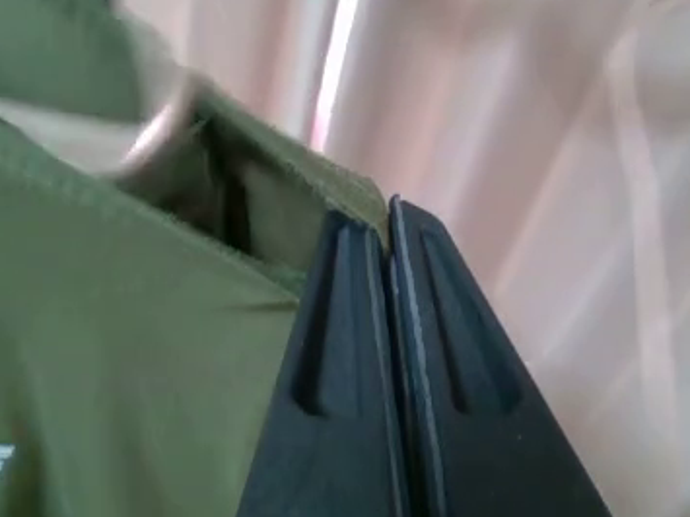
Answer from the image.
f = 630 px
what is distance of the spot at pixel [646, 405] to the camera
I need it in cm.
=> 74.4 cm
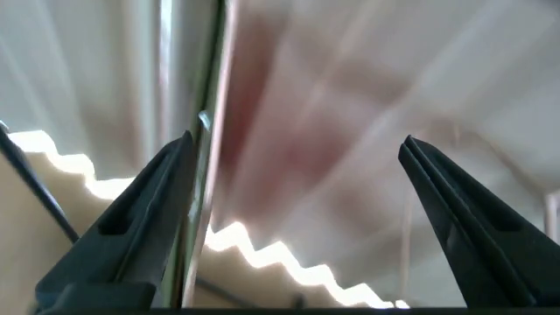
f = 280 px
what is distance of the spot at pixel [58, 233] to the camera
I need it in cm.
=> 85.2 cm
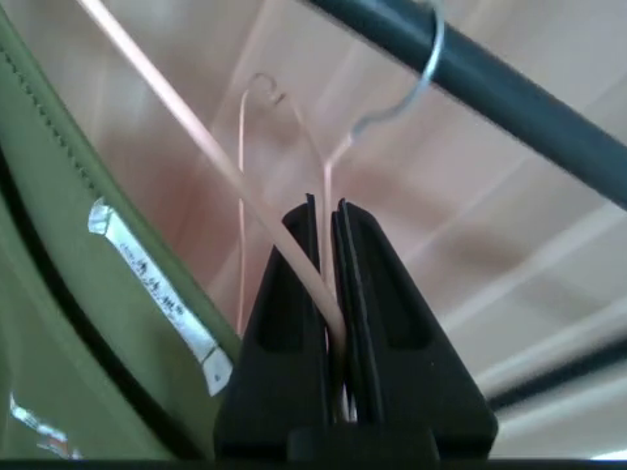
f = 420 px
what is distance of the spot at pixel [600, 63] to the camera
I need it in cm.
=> 39.4 cm
